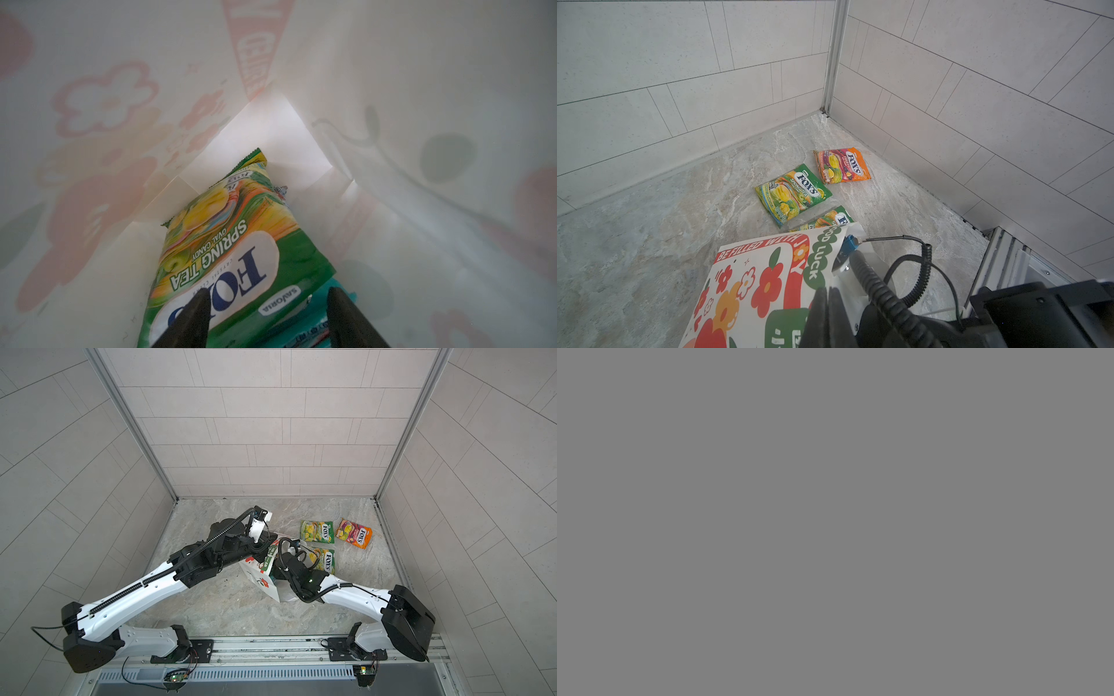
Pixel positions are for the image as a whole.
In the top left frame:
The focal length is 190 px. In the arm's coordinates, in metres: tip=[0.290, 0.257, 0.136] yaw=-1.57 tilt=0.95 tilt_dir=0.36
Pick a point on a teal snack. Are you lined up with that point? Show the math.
Teal snack: at (319, 316)
Spot straight below the gripper: (273, 297)
Gap right in the image ≈ 0.021 m
Gap up in the image ≈ -0.008 m
Image right, in the arm's axes = (cos(yaw), sin(yaw)) = (cos(-1.57), sin(-1.57)) = (0.001, -1.000)
Image up, in the arm's axes = (-sin(yaw), cos(yaw)) = (1.000, 0.001)
Move = gap right × image right + gap up × image up = 0.021 × (0.001, -1.000) + (-0.008) × (1.000, 0.001) = (-0.008, -0.021) m
Goal = tip + move = (0.290, 0.257) + (-0.008, -0.021) = (0.282, 0.236) m
Distance to move = √((-0.008)² + (-0.021)²) = 0.022 m
Lined up (within 0.02 m)? 0.022 ≥ 0.02, so no
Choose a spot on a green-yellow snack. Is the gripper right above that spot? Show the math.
Green-yellow snack: at (229, 241)
Spot straight below the gripper: (273, 297)
Gap right in the image ≈ -0.038 m
Gap up in the image ≈ 0.030 m
Image right, in the arm's axes = (cos(yaw), sin(yaw)) = (cos(-1.57), sin(-1.57)) = (0.001, -1.000)
Image up, in the arm's axes = (-sin(yaw), cos(yaw)) = (1.000, 0.001)
Move = gap right × image right + gap up × image up = -0.038 × (0.001, -1.000) + 0.030 × (1.000, 0.001) = (0.030, 0.038) m
Goal = tip + move = (0.290, 0.257) + (0.030, 0.038) = (0.320, 0.295) m
Distance to move = √(0.030² + 0.038²) = 0.048 m
Lined up (within 0.02 m)? 0.048 ≥ 0.02, so no
